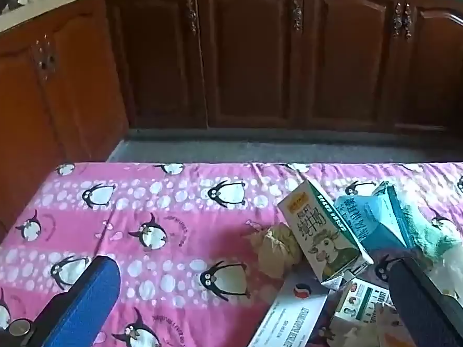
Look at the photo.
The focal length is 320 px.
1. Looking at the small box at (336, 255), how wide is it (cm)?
From the image, the width of the small box at (336, 255) is estimated at 5.0 cm.
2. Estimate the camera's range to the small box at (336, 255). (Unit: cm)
The distance from the camera to the small box at (336, 255) is 28.5 cm.
